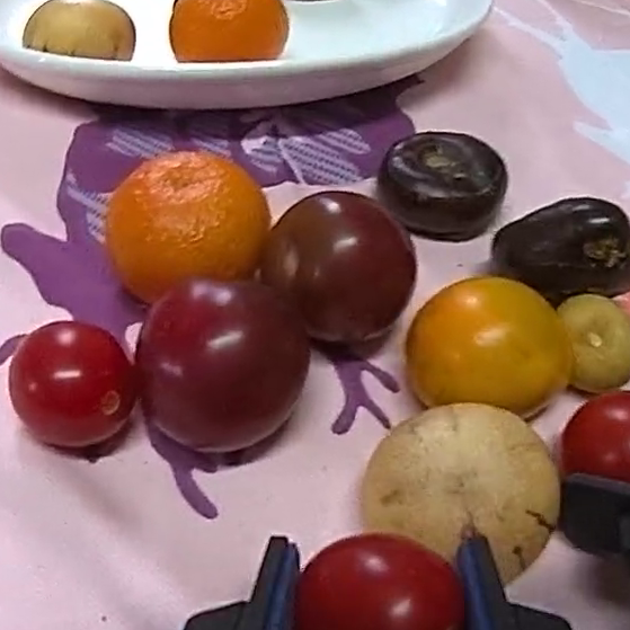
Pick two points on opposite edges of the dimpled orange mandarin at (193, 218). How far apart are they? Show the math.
Real span ≈ 4.3 cm
Endpoints: (105, 243), (265, 198)
Apparent span = √((265 - 105)² + (243 - 198)²) = 166 px
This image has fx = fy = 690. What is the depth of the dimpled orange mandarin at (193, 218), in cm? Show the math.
Distance from the camera = focal length · real span / apparent span = 690 · 4.3 / 166 = 17.9 cm
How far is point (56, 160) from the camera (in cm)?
21.5
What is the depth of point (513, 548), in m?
0.13
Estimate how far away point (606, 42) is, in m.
0.34
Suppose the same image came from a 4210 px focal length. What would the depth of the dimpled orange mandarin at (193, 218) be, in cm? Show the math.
Distance from the camera = focal length · real span / apparent span = 4210 · 4.3 / 166 = 109.1 cm
